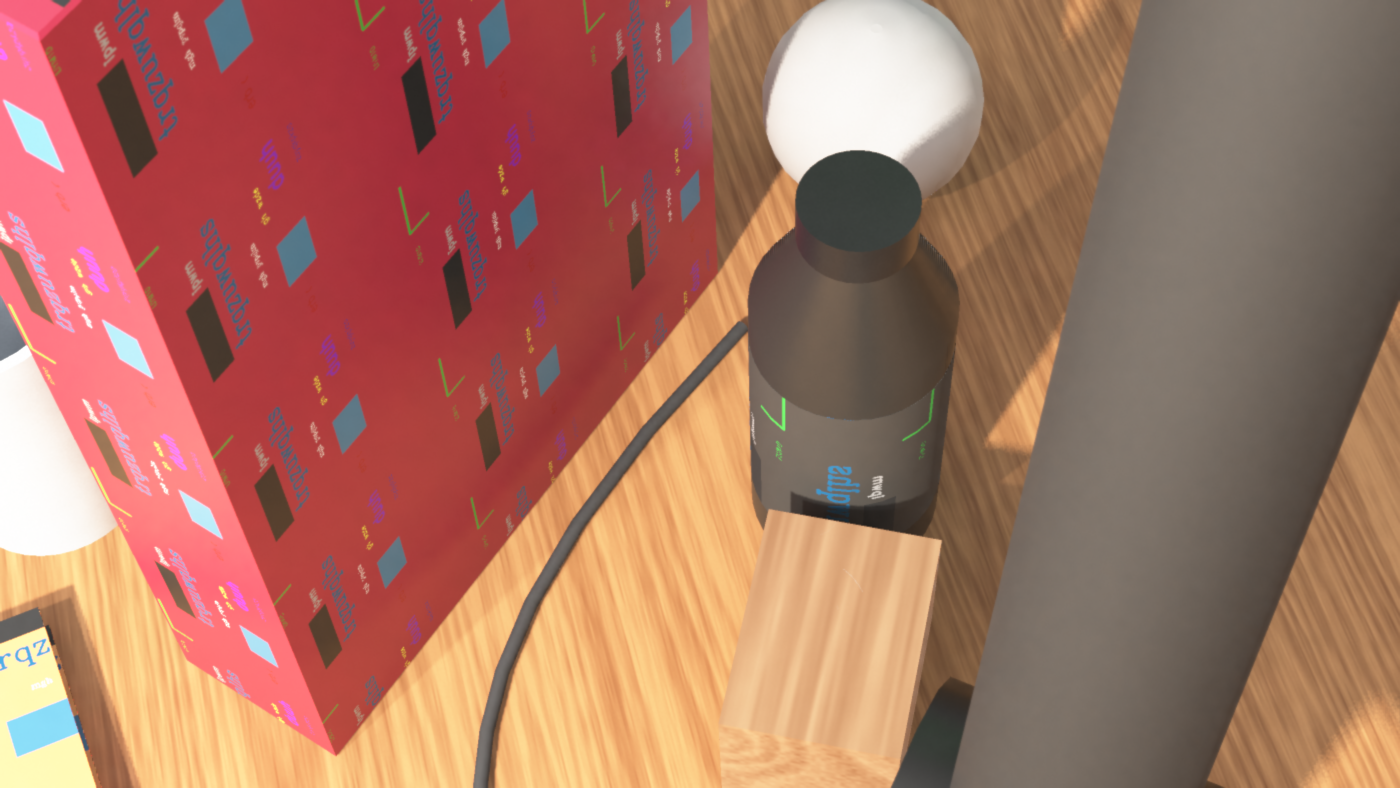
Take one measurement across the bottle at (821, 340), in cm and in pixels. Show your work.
Real span ≈ 5.2 cm
Endpoints: (748, 337), (955, 346)
Span in the image = √((955 - 748)² + (346 - 337)²) = 207 px
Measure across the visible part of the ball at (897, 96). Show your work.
Real span ≈ 6.5 cm
Endpoints: (765, 79), (982, 108)
Span in the image = √((982 - 765)² + (108 - 79)²) = 219 px
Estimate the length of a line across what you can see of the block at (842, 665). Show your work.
Real span ≈ 4.7 cm
Endpoints: (737, 646), (919, 680)
Span in the image = √((919 - 737)² + (680 - 646)²) = 185 px
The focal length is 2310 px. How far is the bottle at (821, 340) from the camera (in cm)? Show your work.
Distance = focal length × real span / span in the image = 2310 × 5.2 / 207 = 58.0 cm
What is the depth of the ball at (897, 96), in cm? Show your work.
Distance = focal length × real span / span in the image = 2310 × 6.5 / 219 = 68.6 cm
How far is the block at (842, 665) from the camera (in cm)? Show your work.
Distance = focal length × real span / span in the image = 2310 × 4.7 / 185 = 58.7 cm
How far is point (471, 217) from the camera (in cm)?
54.2
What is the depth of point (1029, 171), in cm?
72.4
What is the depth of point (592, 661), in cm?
64.0
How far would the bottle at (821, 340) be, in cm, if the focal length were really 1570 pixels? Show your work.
Distance = focal length × real span / span in the image = 1570 × 5.2 / 207 = 39.4 cm
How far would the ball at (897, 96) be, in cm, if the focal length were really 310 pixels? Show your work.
Distance = focal length × real span / span in the image = 310 × 6.5 / 219 = 9.2 cm
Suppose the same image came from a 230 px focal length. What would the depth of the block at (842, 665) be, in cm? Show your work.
Distance = focal length × real span / span in the image = 230 × 4.7 / 185 = 5.8 cm
